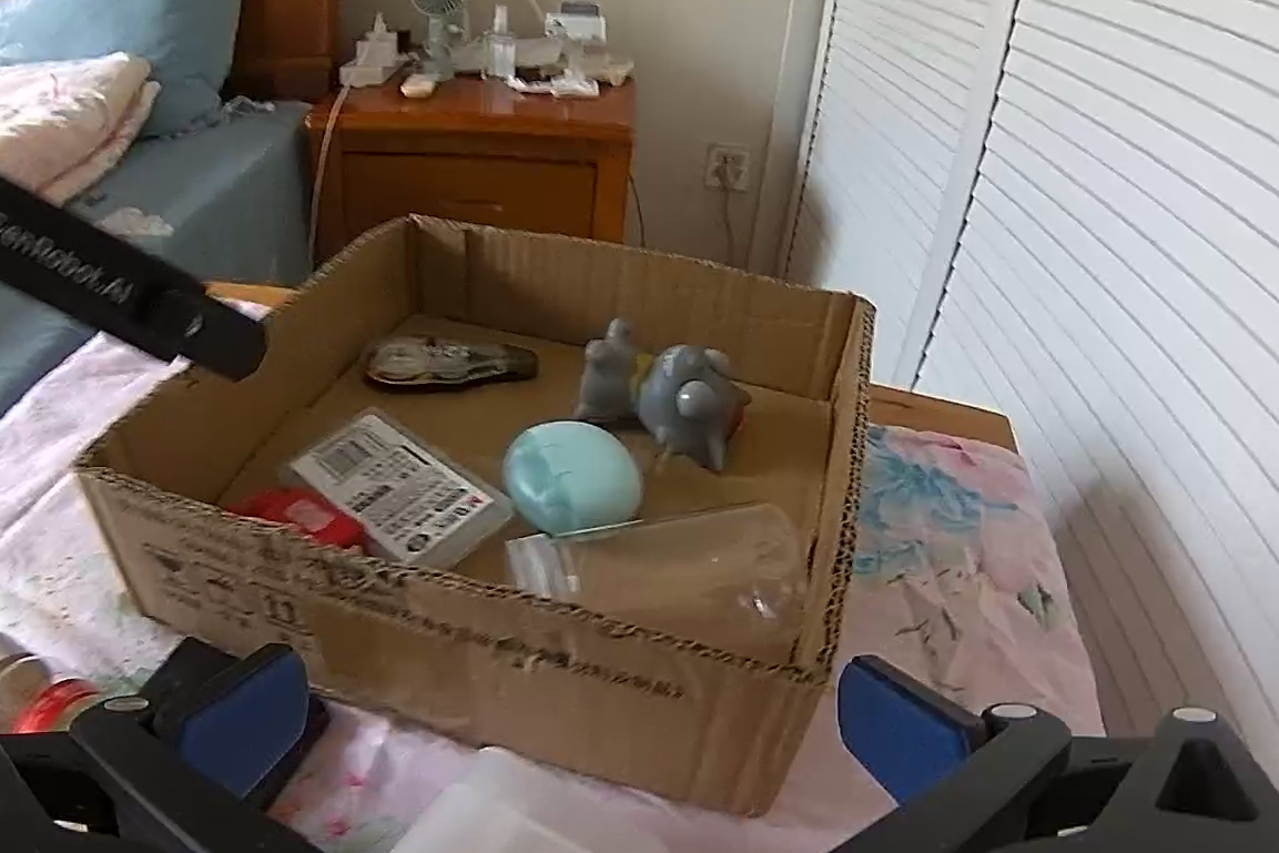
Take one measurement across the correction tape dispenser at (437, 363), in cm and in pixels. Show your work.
Physical span ≈ 8.7 cm
Endpoints: (363, 363), (537, 363)
Span in pixels = 537 − 363 = 174 px
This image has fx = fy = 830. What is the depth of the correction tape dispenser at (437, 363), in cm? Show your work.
Distance = focal length × physical span / span in pixels = 830 × 8.7 / 174 = 41.5 cm
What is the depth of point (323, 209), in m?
1.173
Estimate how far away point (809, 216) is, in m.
1.391
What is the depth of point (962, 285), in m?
0.708
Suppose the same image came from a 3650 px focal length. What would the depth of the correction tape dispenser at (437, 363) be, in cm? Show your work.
Distance = focal length × physical span / span in pixels = 3650 × 8.7 / 174 = 182.5 cm
